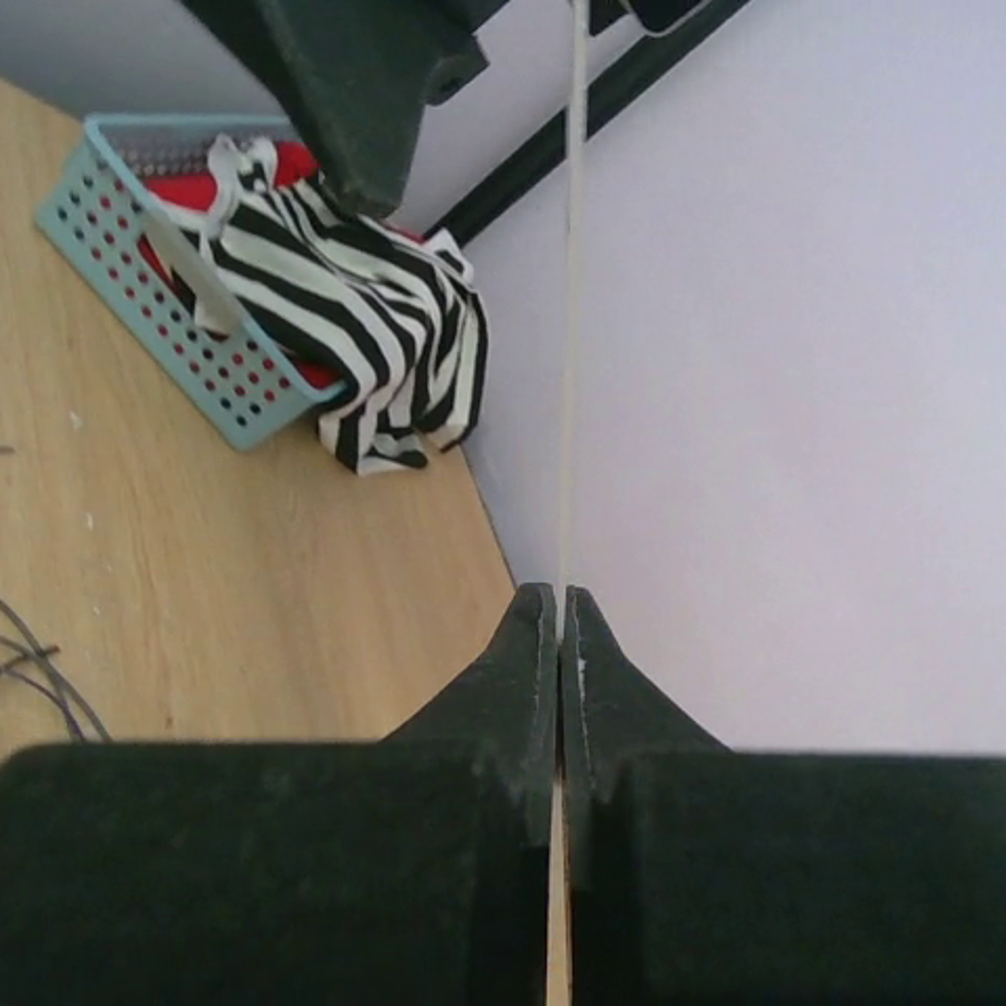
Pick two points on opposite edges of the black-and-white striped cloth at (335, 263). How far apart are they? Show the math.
Real size ≈ 28.8 cm
Edges: (252, 141), (457, 443)
Size in pixels = √((457 − 252)² + (443 − 141)²) = 365 px
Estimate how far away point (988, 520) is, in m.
0.594
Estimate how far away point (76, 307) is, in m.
0.495
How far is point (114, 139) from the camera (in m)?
0.495
